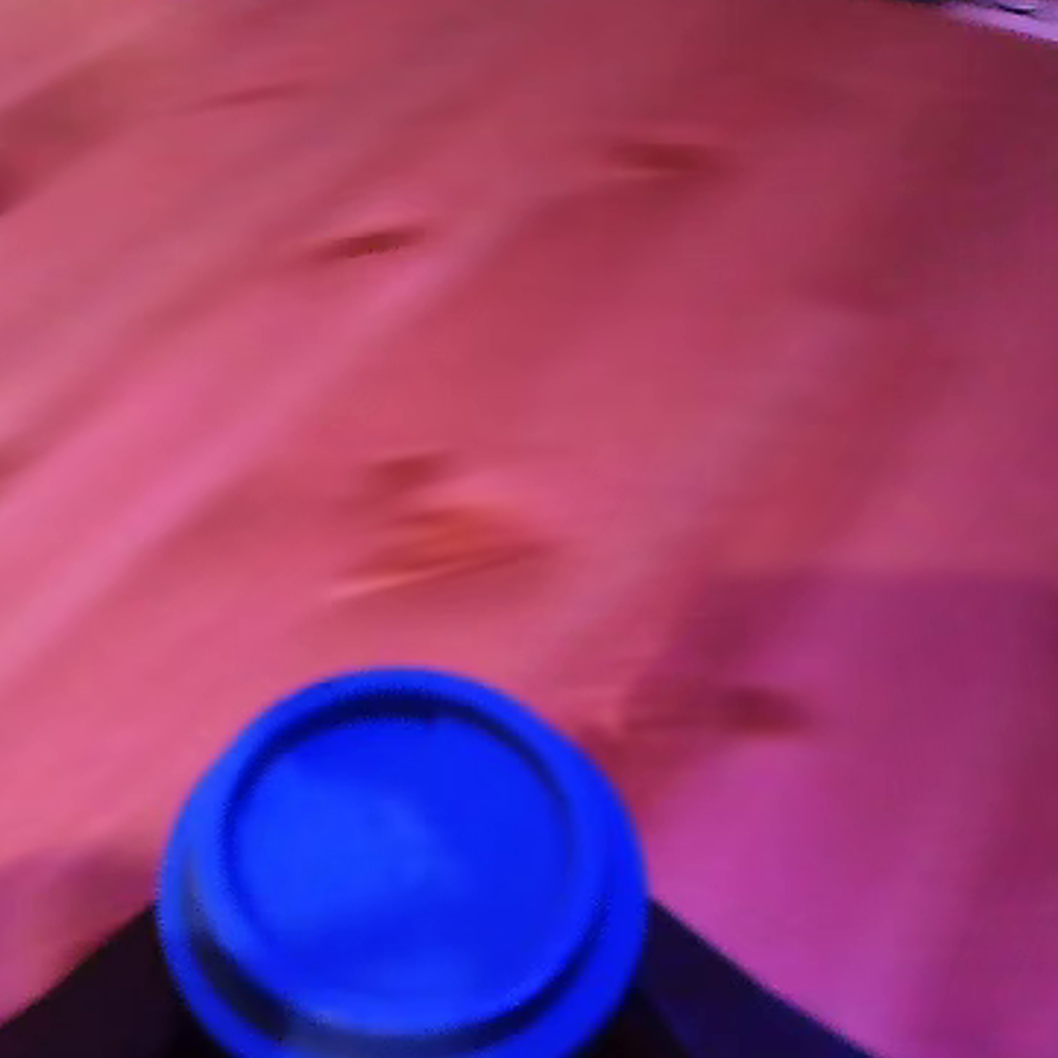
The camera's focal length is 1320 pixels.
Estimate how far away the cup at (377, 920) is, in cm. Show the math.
Actual span ≈ 3.3 cm
Edges: (192, 799), (577, 1051)
Span in the image = sqrt((577 - 192)^2 + (1051 - 799)^2) = 460 px
Depth = focal length * actual span / span in the image = 1320 * 3.3 / 460 = 9.5 cm
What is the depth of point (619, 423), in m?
0.36
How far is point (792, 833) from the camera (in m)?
0.28
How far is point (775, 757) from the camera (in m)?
0.29
